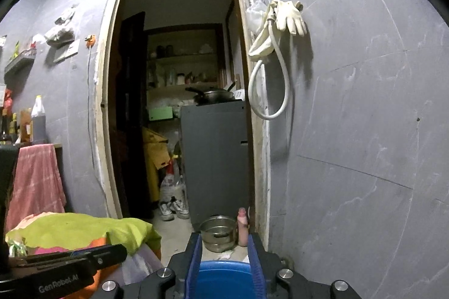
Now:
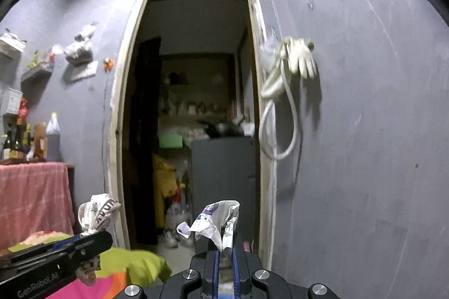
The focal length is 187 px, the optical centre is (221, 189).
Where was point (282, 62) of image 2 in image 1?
[270, 23]
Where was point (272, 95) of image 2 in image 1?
[261, 55]
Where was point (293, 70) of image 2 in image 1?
[282, 29]
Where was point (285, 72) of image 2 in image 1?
[274, 32]
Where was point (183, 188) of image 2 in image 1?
[176, 159]
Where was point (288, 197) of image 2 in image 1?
[283, 159]
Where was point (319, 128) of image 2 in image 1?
[312, 86]
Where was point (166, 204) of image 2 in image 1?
[159, 176]
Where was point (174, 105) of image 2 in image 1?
[162, 78]
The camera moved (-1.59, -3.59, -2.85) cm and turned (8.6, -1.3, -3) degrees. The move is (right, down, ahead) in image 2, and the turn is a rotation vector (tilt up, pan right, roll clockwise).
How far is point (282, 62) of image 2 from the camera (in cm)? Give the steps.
In image 1: (270, 23)
Lens distortion: too large to triangulate
Estimated depth ≈ 59.3 cm
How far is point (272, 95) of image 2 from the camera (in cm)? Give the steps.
In image 1: (261, 55)
Lens distortion: too large to triangulate
Estimated depth ≈ 65.9 cm
